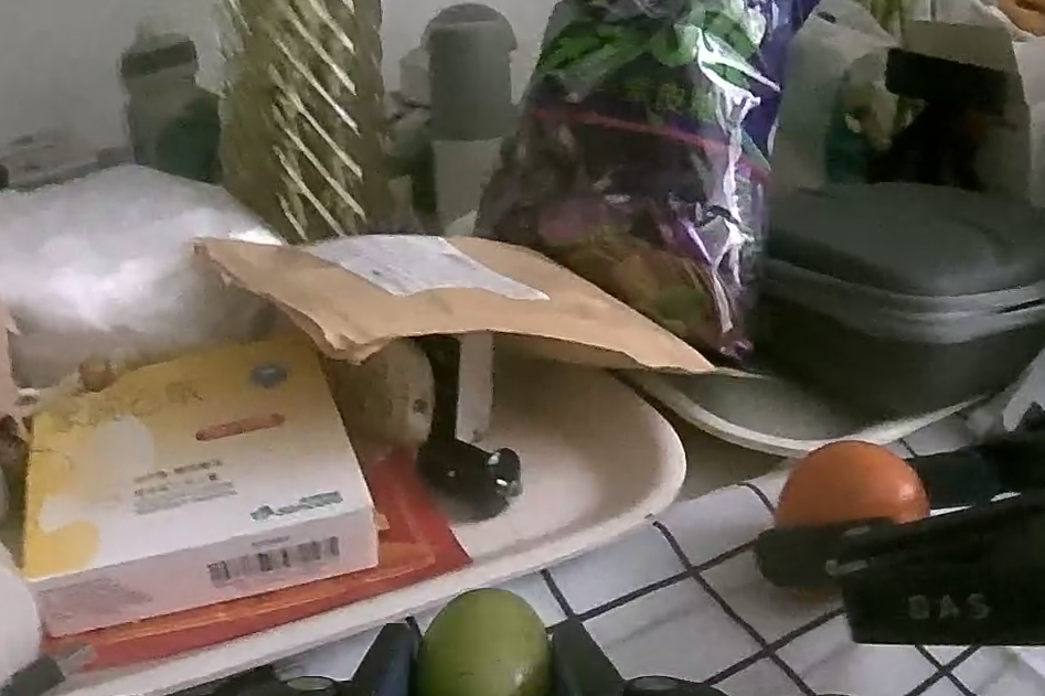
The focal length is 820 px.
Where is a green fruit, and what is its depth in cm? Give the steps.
Position in the image: (481, 691)
Edge pixels: (414, 681), (550, 681)
Span in the image = 550 − 414 = 136 px
Real span ≈ 2.1 cm
Distance from the camera = focal length × real span / span in the image = 820 × 2.1 / 136 = 12.7 cm
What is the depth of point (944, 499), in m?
0.242
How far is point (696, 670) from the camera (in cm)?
23.1
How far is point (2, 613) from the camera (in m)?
0.193
